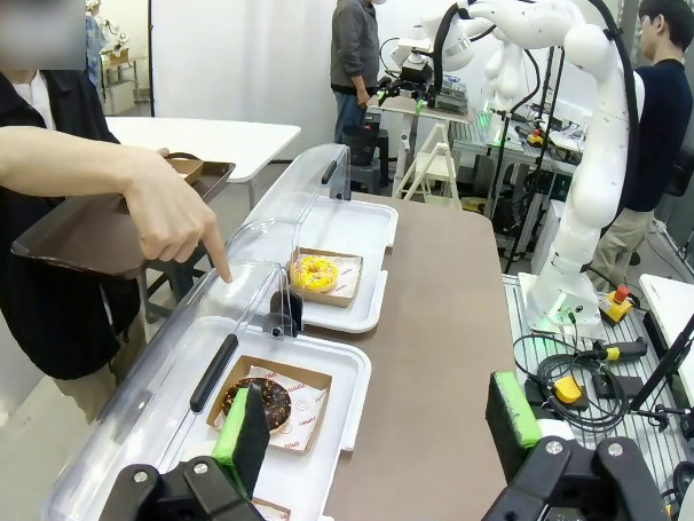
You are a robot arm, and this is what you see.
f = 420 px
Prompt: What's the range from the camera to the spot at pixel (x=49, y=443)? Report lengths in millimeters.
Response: 1263 millimeters

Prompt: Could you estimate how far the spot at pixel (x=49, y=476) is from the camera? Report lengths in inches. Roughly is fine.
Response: 45 inches

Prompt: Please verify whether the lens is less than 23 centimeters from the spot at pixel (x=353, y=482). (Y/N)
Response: N

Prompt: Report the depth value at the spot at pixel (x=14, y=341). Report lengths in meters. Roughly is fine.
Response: 1.64 meters

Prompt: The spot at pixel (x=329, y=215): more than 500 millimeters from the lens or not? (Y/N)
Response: Y

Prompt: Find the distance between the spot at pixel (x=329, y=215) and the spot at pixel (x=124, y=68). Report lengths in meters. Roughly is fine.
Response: 3.23 meters

